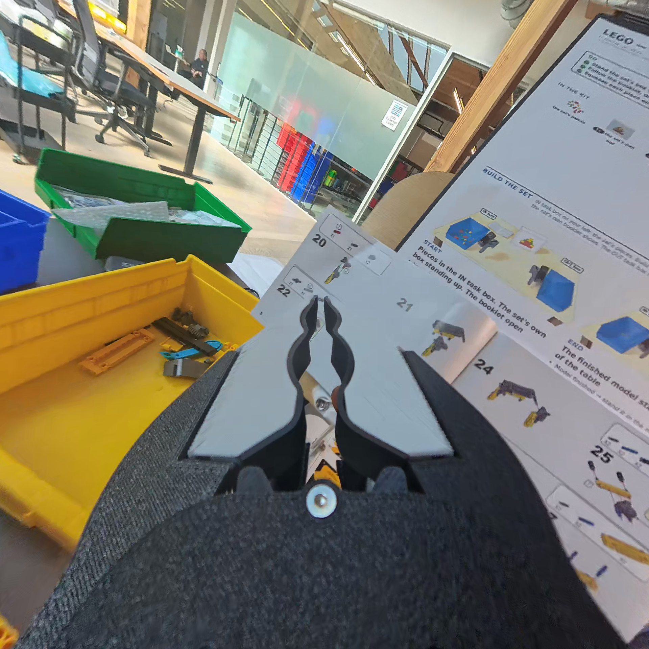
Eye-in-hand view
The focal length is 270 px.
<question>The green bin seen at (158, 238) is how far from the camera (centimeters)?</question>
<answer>47 cm</answer>
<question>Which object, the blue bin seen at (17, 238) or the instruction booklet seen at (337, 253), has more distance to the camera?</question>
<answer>the blue bin</answer>
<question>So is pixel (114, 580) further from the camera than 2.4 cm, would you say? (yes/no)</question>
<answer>yes</answer>
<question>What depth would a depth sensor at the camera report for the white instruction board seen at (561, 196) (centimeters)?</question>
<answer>22 cm</answer>
